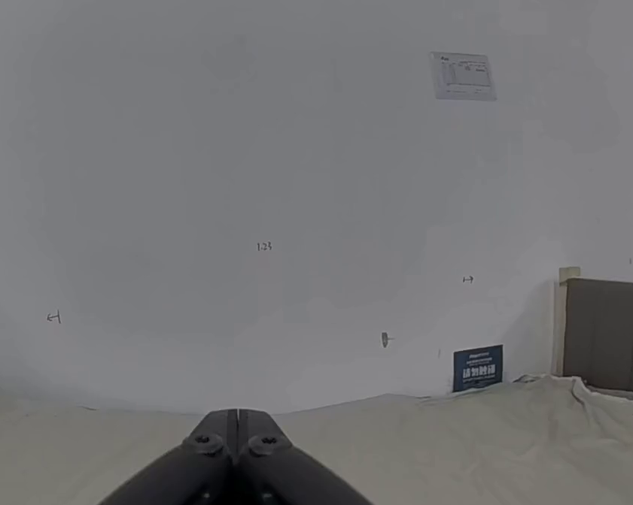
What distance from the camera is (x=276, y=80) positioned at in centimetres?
118.3

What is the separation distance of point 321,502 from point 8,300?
1372 millimetres

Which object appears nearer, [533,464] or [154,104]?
[533,464]

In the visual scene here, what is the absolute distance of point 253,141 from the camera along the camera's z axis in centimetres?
117.5

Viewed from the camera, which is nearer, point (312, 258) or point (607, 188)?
point (312, 258)

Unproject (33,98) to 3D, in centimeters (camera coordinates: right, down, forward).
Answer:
(-87.4, -48.7, 107.4)

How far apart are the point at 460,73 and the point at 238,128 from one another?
736 millimetres

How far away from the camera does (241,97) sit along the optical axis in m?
1.168

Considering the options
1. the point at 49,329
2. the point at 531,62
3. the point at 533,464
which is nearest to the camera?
the point at 533,464

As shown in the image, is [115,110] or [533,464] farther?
[115,110]

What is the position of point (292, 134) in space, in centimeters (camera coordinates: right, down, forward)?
(-6.3, -33.7, 119.0)

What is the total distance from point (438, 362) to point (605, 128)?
1.068m

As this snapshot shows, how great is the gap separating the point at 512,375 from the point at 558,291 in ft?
0.989

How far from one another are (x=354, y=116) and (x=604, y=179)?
0.969 m

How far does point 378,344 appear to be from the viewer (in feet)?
4.017

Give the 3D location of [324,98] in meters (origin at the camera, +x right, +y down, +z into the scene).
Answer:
(0.032, -0.449, 1.203)

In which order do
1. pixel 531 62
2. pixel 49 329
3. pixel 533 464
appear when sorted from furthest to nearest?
pixel 531 62 > pixel 49 329 > pixel 533 464

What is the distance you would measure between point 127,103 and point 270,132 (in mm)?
439

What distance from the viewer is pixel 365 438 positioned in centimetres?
93.0

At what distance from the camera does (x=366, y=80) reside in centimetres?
122.3

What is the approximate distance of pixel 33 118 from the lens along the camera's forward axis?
1.076 metres

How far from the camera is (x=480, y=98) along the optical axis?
4.189ft

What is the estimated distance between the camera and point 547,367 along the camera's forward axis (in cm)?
130.5
